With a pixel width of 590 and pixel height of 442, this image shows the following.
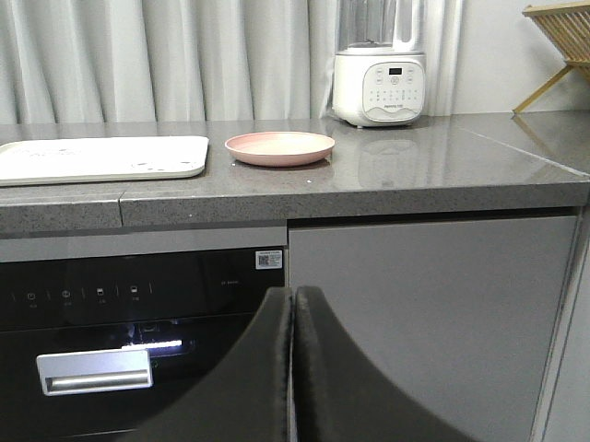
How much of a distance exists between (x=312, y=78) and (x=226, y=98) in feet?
0.77

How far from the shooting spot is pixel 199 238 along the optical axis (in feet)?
2.16

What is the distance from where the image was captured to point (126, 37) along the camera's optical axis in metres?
1.12

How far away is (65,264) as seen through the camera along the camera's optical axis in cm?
65.0

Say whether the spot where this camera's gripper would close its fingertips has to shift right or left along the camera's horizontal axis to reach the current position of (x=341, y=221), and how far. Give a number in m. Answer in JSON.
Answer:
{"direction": "right", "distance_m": 0.068}

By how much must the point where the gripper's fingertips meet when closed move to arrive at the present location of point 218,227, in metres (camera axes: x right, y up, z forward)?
(-0.111, 0.000, 0.534)

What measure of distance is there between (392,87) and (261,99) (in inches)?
14.55

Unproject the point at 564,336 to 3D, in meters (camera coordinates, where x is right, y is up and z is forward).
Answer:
(0.453, -0.218, 0.778)

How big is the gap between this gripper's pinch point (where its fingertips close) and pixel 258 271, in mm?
577

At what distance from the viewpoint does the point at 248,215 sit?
643 mm

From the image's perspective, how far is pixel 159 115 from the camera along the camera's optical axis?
1.21 metres

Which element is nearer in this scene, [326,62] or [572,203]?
[572,203]

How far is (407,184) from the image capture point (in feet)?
2.21

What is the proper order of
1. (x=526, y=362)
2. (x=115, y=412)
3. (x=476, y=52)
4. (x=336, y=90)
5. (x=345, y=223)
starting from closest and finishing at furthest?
1. (x=345, y=223)
2. (x=115, y=412)
3. (x=526, y=362)
4. (x=336, y=90)
5. (x=476, y=52)

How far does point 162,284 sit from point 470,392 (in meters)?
0.57

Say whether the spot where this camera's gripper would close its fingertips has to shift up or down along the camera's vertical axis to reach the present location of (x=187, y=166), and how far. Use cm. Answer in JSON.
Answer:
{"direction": "up", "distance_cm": 9.7}

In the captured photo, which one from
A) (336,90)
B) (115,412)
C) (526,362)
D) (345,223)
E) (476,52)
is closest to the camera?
(345,223)

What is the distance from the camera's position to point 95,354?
27.82 inches

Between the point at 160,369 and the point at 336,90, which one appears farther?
the point at 336,90

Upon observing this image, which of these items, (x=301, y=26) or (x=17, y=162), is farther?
(x=301, y=26)

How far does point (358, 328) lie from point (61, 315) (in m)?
0.45

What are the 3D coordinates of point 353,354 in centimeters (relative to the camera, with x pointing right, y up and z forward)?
(1.1, -2.7, 8.5)

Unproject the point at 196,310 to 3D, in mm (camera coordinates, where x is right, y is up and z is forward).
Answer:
(-151, -159, 702)

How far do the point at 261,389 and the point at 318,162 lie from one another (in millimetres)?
727

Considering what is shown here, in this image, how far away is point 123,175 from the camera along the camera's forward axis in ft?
2.26

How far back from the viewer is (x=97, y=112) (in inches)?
46.61

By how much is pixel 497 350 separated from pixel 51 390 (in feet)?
2.40
